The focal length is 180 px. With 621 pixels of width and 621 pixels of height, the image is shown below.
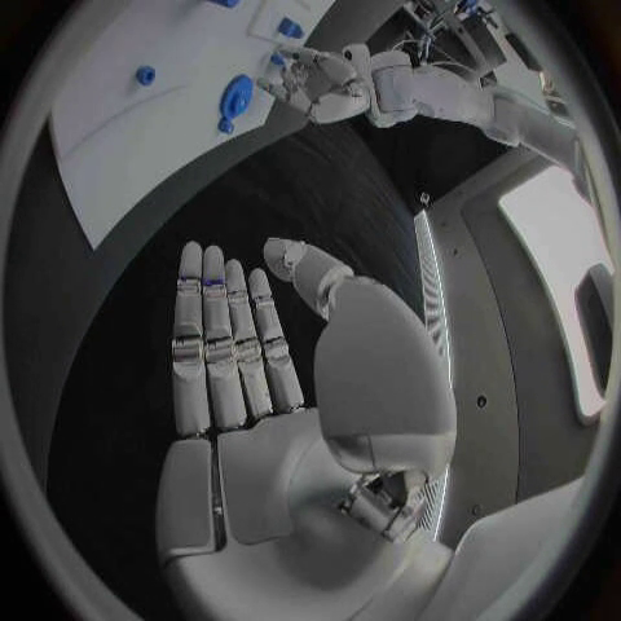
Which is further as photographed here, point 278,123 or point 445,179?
point 445,179

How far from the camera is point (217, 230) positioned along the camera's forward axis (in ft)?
1.904

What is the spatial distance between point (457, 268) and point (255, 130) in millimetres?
2368

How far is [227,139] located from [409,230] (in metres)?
2.813

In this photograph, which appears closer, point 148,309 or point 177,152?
point 177,152

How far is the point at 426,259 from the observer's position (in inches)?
85.29

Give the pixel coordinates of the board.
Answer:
[144, 130]

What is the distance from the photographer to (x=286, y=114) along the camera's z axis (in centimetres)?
38.8

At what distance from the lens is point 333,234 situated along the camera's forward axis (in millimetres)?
1055

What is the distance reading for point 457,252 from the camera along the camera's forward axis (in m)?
1.692

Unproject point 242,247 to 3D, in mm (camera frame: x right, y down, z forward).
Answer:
(-253, -200, 659)

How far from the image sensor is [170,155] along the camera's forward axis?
14.9 centimetres

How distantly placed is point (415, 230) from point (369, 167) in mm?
1448

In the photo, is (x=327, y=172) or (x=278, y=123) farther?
(x=327, y=172)

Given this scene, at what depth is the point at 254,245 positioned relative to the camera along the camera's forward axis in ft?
2.319

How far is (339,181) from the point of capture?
1.279m

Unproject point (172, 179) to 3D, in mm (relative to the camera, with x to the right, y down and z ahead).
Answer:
(-195, -154, 184)

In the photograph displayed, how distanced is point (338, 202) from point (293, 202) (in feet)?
1.479
